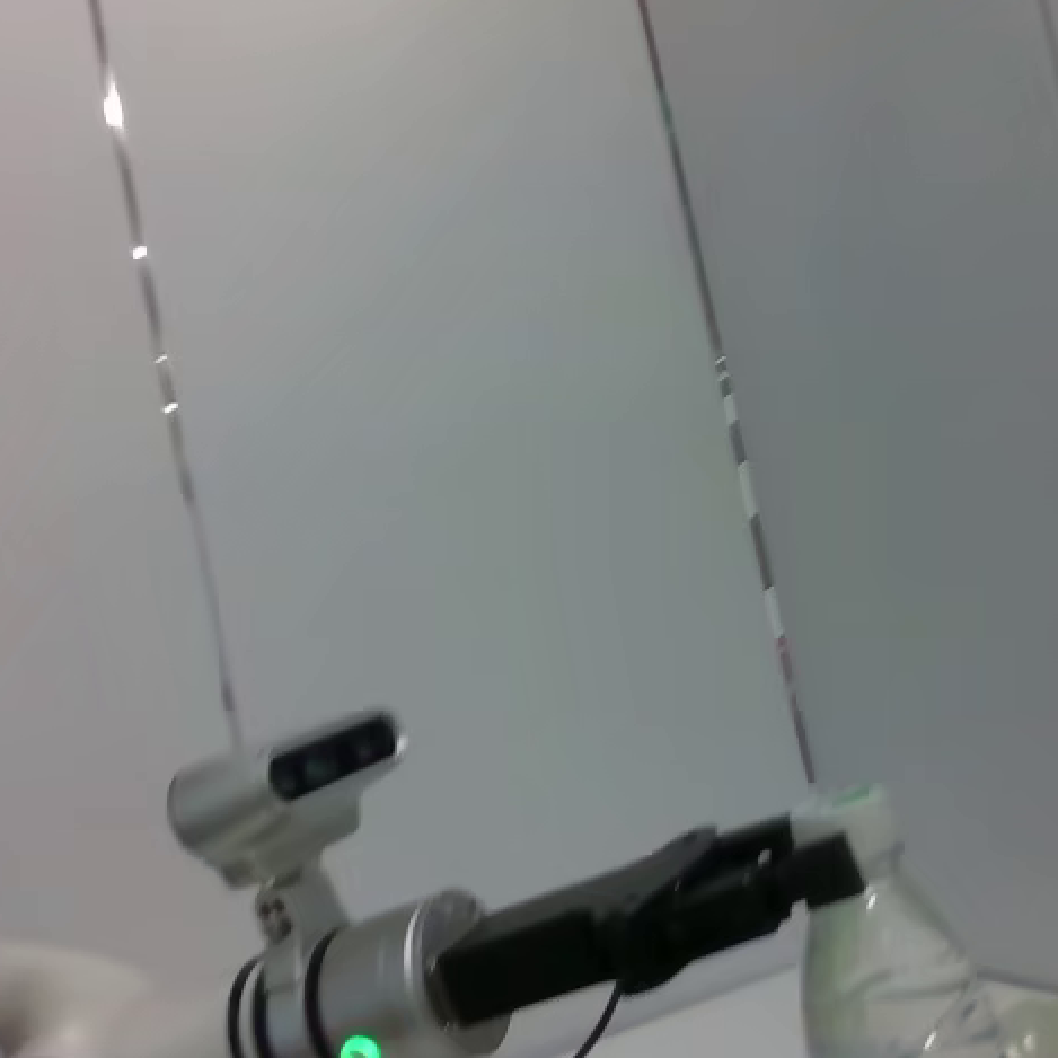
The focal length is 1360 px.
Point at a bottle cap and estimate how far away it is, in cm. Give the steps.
Pixel: (860, 810)
Edges: (800, 843), (896, 819)
Size in the image = √((896 − 800)² + (843 − 819)²) = 99 px
True size ≈ 3.3 cm
Depth = focal length × true size ÷ size in the image = 1360 × 3.3 ÷ 99 = 45.3 cm
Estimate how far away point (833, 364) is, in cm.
91.6
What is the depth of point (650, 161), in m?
1.055
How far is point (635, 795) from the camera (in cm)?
99.8
